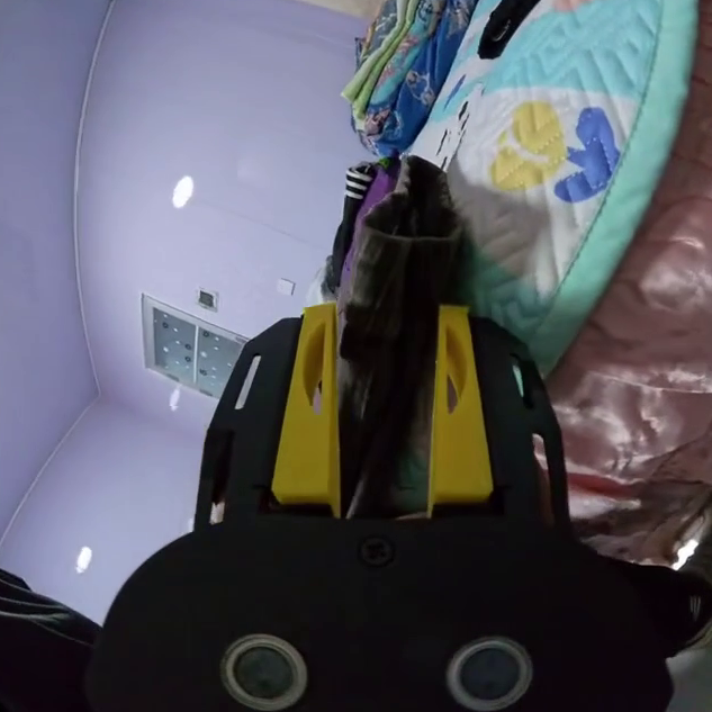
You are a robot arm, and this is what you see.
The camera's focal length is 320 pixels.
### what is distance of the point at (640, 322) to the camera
~99 mm

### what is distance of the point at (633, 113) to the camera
~61 mm

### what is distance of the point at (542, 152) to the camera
~104 mm

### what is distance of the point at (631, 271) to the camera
~88 mm

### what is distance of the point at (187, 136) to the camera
~1334 mm

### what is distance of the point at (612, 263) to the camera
~89 mm

